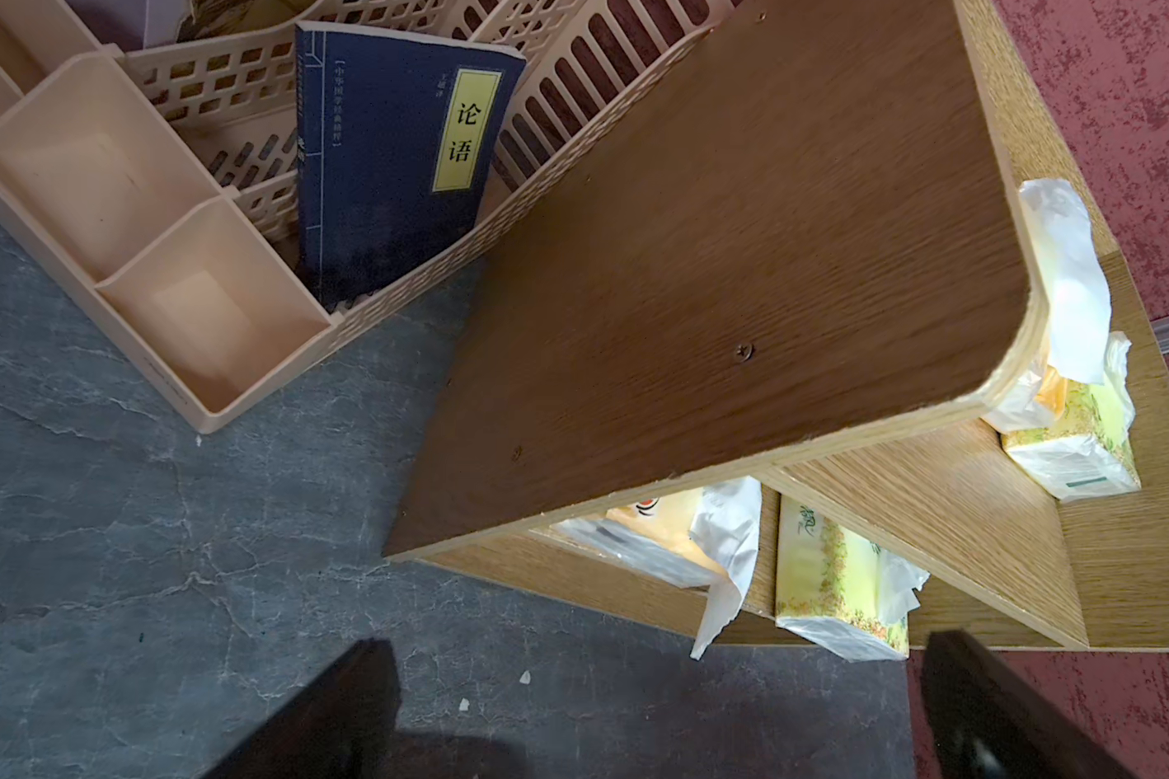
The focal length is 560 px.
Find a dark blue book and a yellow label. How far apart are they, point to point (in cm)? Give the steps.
Dark blue book: at (401, 96), depth: about 33.2 cm
Yellow label: at (478, 82), depth: about 35.9 cm
Difference across the image: about 4.2 cm
Depth difference = 35.9 - 33.2 = 2.7 cm
Distance = sqrt(difference across the image^2 + depth difference^2) = sqrt(4.2^2 + 2.7^2) = 5.0 cm
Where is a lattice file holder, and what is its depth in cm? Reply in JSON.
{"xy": [120, 157], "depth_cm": 31.9}
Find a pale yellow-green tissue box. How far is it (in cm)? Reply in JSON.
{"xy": [1077, 457], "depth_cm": 31.3}
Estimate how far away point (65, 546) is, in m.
0.282
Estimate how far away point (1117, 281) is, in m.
0.402
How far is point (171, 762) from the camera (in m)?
0.284
